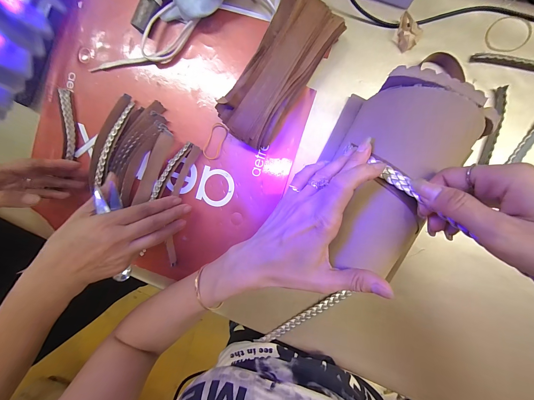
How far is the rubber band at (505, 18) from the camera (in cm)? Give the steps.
Edges: (484, 34), (531, 34)
Real size ≈ 5.9 cm
Size in the image = 531 - 484 = 47 px
Focal length ≈ 230 px
Distance from the camera = focal length * real size / size in the image = 230 * 5.9 / 47 = 28.9 cm
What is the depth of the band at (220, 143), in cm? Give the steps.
Edges: (223, 123), (208, 159)
Real size ≈ 5.7 cm
Size in the image = sqrt((223 - 208)^2 + (159 - 123)^2) = 39 px
Distance from the camera = focal length * real size / size in the image = 230 * 5.7 / 39 = 33.6 cm
